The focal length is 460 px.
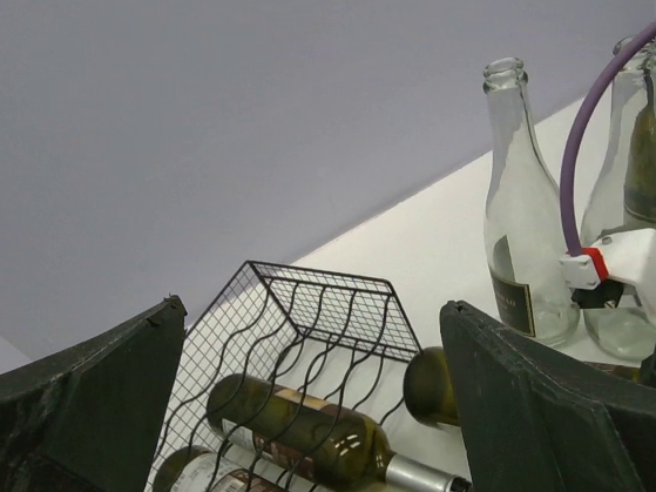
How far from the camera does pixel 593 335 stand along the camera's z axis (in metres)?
0.459

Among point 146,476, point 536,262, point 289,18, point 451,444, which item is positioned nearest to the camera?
point 146,476

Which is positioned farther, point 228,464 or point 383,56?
point 383,56

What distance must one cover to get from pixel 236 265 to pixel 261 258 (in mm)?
42

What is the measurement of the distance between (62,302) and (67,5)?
0.398 m

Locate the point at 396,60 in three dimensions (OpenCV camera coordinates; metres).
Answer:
(0.101, -0.275, 0.683)

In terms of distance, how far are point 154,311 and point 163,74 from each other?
0.531 meters

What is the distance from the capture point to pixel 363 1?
62.7 centimetres

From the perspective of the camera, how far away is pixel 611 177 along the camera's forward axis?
1.139 feet

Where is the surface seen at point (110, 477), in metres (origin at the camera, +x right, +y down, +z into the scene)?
(-0.048, 0.052, 0.101)

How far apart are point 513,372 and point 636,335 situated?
0.417 metres

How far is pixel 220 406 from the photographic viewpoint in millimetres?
493

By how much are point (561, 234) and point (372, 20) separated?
1.353 feet

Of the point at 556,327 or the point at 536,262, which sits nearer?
the point at 536,262

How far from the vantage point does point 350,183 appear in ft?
2.471

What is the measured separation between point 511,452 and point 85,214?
2.157 ft

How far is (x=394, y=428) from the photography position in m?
0.483

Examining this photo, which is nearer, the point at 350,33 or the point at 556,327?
the point at 556,327

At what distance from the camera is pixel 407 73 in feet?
2.292

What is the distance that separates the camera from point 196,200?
2.218 feet

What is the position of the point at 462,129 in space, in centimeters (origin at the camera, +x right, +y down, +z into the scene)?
(23.0, -19.8, 78.1)

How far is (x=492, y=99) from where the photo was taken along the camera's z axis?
1.148 feet

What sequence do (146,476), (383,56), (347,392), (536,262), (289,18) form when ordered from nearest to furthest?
(146,476)
(536,262)
(347,392)
(289,18)
(383,56)
